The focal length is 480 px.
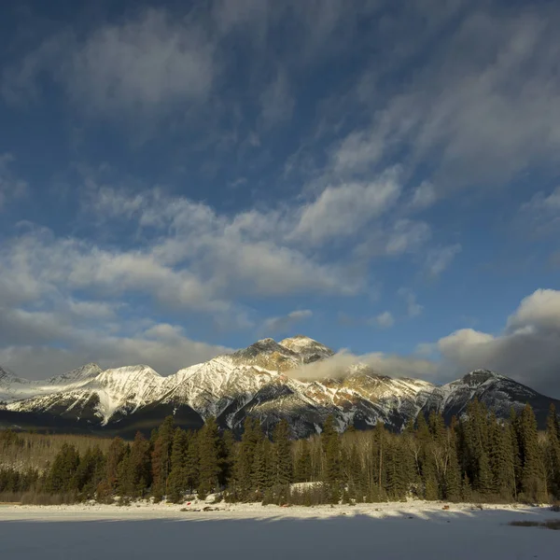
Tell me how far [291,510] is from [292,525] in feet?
107

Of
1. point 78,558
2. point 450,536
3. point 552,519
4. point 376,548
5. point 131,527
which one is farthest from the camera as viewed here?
point 552,519

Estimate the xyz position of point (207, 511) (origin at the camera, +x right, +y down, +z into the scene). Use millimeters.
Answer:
(-11557, 37056, 76125)

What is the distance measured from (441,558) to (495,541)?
9.51m

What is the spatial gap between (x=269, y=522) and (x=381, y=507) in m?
35.4

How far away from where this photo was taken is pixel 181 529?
130ft

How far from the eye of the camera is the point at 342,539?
1187 inches

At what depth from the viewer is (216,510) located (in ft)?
260

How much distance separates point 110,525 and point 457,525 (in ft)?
103

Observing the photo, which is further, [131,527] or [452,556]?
[131,527]

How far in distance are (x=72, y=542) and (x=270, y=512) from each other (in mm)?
41812

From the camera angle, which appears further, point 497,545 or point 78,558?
point 497,545

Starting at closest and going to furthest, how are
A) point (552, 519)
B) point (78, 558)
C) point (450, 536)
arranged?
1. point (78, 558)
2. point (450, 536)
3. point (552, 519)

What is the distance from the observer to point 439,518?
49750 millimetres

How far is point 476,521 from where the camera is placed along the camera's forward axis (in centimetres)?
4612

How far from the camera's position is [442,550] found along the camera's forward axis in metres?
25.3

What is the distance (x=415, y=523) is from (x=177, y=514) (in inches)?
1527

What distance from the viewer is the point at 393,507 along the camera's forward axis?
7594cm

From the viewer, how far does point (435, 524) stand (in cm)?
4278

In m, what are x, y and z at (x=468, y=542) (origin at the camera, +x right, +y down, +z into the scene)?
(11.28, 15.76, 28.58)

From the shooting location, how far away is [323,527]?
39.2m

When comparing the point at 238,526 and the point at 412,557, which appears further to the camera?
the point at 238,526

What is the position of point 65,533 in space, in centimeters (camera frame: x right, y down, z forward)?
(-1579, 1868, 3512)
